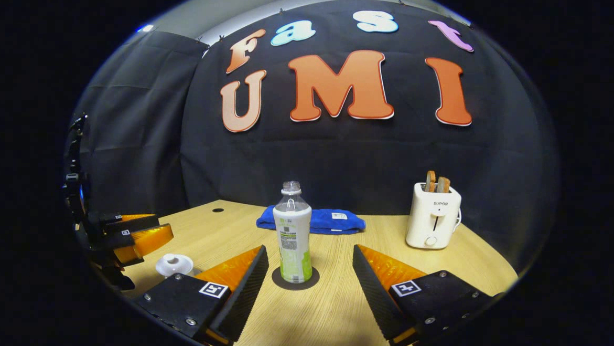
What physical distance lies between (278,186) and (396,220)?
0.44 m

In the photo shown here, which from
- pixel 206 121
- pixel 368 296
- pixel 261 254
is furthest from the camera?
pixel 206 121

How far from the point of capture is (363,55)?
1.314ft

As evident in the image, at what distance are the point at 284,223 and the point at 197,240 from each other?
0.34 m

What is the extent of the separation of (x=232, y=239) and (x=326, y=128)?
1.502 ft

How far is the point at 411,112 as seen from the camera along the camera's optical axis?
1.277 ft

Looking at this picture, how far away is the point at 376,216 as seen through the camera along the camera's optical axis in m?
0.51

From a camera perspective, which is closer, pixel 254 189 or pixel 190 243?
pixel 190 243

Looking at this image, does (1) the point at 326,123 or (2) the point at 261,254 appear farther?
(1) the point at 326,123

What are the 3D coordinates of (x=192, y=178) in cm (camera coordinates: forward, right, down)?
(75.7, -62.3, 3.3)

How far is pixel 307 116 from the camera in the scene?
1.692 feet

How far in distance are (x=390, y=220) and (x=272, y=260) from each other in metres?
0.38

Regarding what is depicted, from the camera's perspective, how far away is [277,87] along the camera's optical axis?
1.790 ft

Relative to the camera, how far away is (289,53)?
51.0cm

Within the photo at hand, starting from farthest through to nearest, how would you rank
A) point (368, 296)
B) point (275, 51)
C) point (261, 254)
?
point (275, 51)
point (261, 254)
point (368, 296)

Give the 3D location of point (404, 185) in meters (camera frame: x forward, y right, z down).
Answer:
(0.452, 0.297, 0.043)

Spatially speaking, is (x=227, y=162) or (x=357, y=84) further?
(x=227, y=162)

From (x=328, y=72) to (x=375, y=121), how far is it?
0.790 ft

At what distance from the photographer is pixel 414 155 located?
0.42m

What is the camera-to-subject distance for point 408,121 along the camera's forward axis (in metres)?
0.40

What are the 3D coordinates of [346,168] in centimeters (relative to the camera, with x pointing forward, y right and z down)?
(51.0, 12.4, -1.5)

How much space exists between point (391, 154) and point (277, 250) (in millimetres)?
422

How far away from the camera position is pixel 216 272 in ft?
0.28
